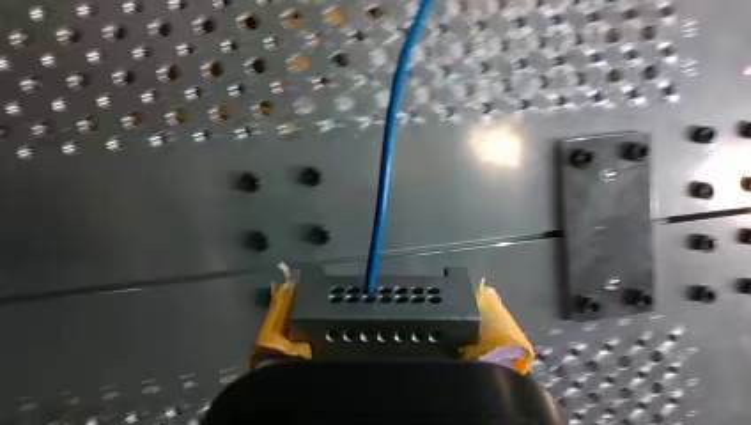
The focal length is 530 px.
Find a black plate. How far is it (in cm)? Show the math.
Position in the image: (608, 227)
Opposite edges: (602, 133), (605, 318)
Size in the image = sqrt((605 - 602)**2 + (318 - 133)**2) = 185 px
True size ~ 10.0 cm
Distance = focal length * true size / size in the image = 530 * 10.0 / 185 = 28.6 cm
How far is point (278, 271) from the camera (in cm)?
27.3
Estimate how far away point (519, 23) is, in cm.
26.7
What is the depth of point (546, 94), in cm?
27.5
